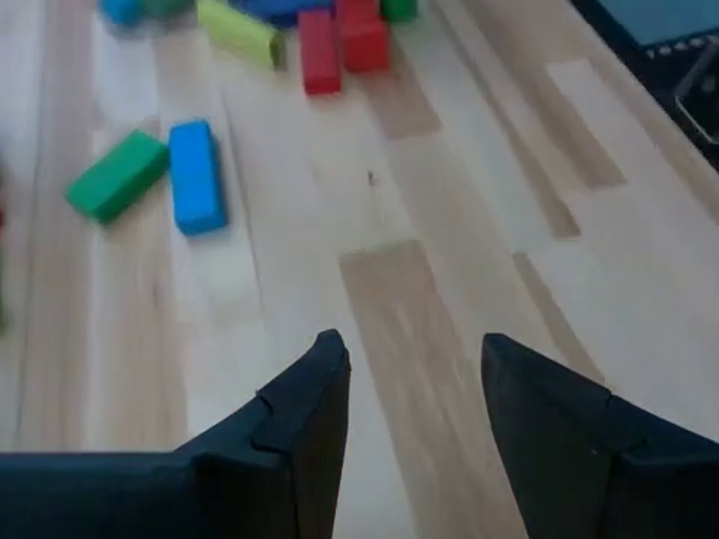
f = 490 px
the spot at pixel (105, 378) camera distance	9.3 in
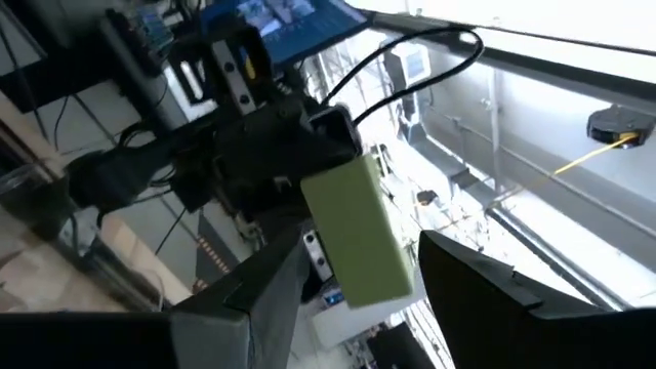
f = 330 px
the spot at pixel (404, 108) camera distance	180.3 in
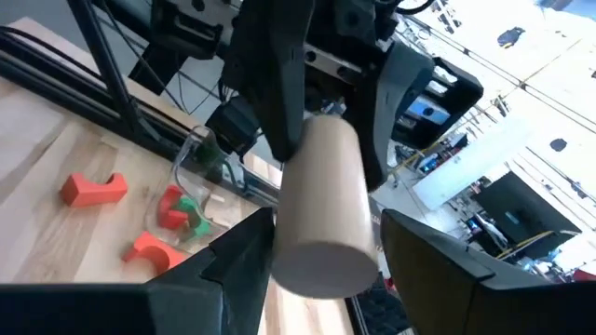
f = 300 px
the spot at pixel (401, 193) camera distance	207.4 in
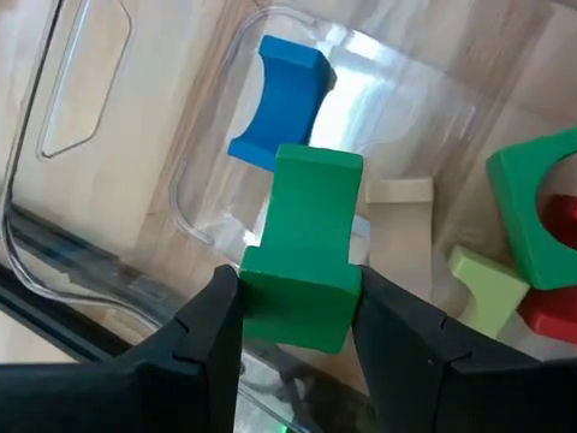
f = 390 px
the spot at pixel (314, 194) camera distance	4.1 in
